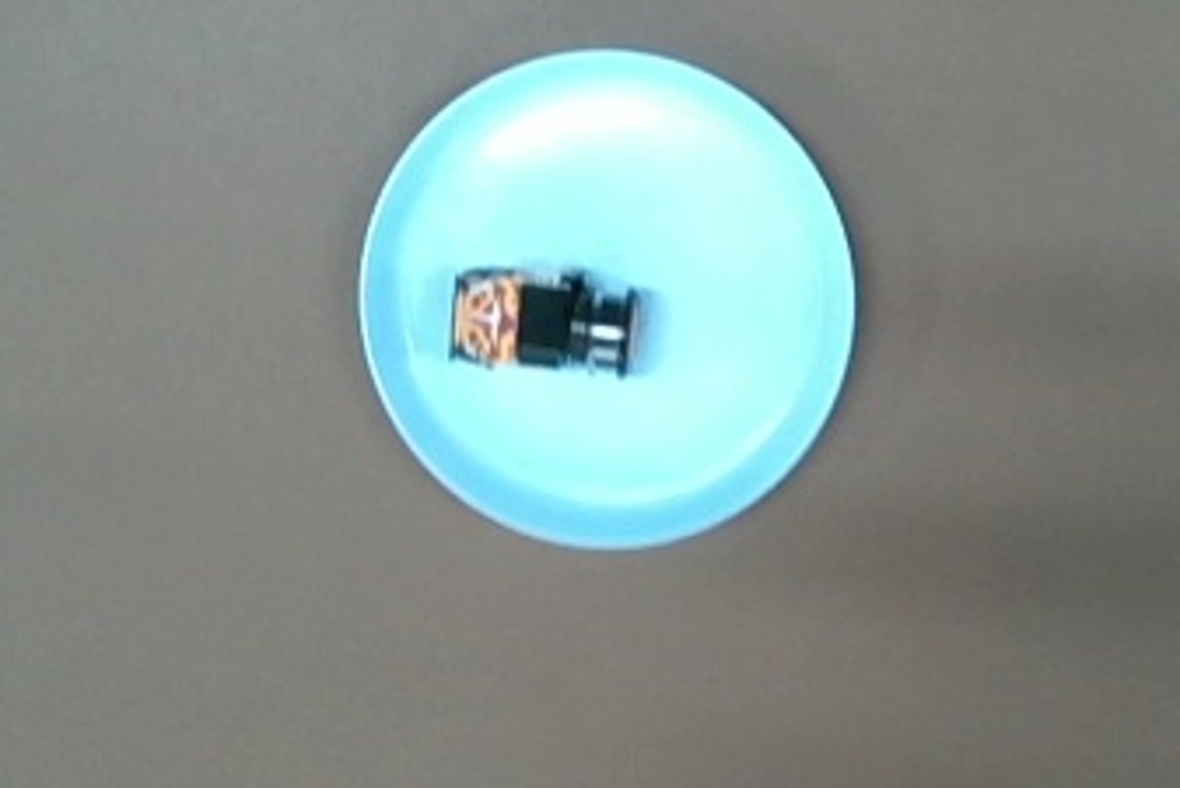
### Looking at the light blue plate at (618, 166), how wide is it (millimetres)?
185 millimetres

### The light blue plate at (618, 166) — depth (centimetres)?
51.0 centimetres

